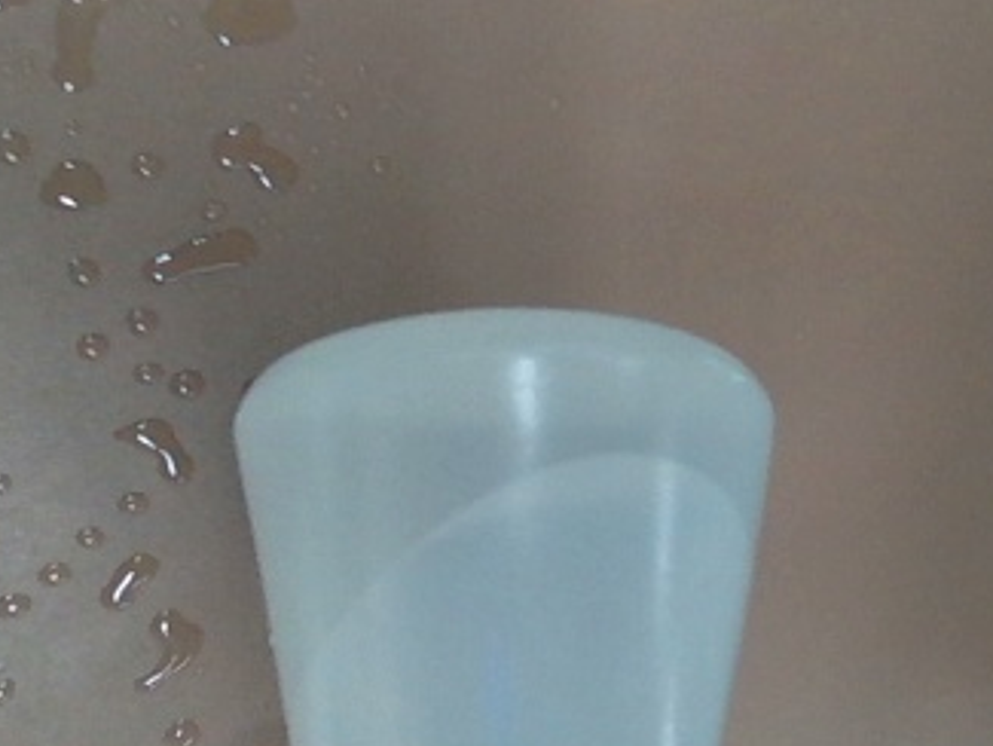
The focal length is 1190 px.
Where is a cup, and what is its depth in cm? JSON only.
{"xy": [505, 502], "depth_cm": 12.2}
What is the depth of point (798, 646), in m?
0.575
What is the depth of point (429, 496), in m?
0.123
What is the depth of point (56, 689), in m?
0.409
